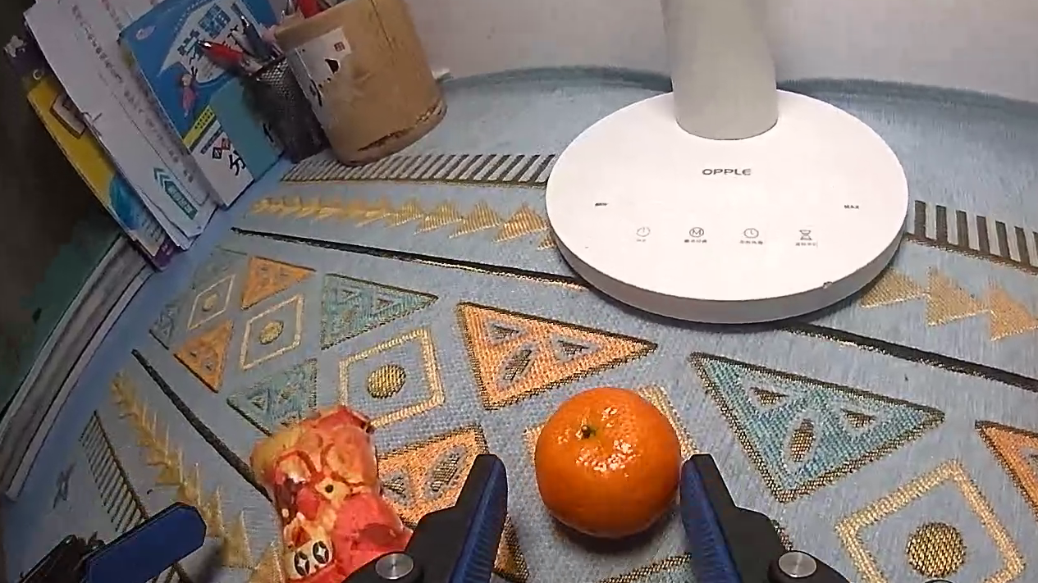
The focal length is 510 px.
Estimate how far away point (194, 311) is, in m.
0.28
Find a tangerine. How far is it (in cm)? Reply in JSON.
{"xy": [608, 452], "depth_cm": 11.7}
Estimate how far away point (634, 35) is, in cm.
26.9
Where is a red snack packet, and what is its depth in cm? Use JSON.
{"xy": [317, 466], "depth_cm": 14.2}
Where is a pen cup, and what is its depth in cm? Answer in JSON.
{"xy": [358, 59], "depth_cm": 26.6}
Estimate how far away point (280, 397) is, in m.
0.20
